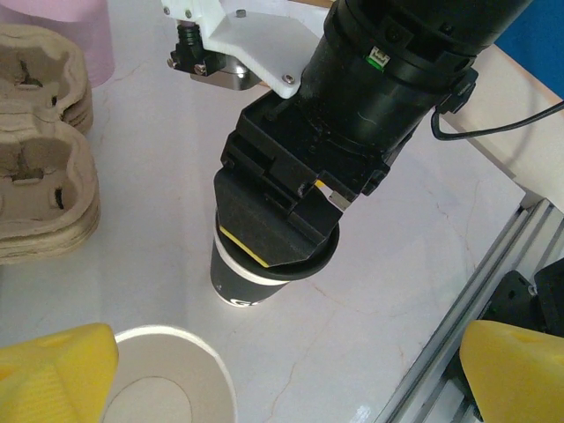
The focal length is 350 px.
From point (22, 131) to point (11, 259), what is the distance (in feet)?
0.323

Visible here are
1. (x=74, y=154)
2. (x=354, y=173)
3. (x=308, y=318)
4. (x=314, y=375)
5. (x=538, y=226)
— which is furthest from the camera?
(x=538, y=226)

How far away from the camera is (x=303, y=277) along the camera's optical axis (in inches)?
9.11

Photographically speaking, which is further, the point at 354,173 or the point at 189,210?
the point at 189,210

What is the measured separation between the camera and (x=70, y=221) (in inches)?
9.46

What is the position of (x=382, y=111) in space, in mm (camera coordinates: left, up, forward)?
(-39, 39, 136)

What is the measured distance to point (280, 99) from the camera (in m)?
0.157

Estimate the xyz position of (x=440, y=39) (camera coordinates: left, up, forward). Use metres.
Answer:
(-0.052, 0.057, 0.113)

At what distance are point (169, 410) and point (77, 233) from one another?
0.148 metres

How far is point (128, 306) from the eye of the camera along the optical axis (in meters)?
0.299

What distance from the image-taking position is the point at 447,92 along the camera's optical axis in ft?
0.432

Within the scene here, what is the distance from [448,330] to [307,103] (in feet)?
1.140

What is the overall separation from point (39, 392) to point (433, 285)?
0.421 metres

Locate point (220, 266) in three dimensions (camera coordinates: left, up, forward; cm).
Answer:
(4.7, -4.2, 26.5)

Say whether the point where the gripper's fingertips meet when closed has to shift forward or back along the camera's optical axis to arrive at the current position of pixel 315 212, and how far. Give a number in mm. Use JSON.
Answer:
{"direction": "forward", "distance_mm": 68}

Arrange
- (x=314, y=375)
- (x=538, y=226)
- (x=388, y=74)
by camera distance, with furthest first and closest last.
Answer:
(x=538, y=226), (x=314, y=375), (x=388, y=74)

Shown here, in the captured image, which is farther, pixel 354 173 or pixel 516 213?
pixel 516 213

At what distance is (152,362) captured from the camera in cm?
22.9

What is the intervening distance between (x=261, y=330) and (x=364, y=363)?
10.8 centimetres

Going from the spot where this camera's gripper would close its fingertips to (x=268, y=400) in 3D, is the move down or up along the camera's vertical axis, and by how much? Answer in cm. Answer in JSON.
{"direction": "down", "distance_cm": 12.7}

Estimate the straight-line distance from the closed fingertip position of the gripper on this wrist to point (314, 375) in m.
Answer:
0.254

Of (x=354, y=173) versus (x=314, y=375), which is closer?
(x=354, y=173)

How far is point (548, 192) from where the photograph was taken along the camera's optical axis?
1.927ft

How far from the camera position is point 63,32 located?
34.4 cm

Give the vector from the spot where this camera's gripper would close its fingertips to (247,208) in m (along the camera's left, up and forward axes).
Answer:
(0.018, 0.036, 0.071)

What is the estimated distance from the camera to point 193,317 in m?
0.311

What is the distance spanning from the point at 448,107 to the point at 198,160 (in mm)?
308
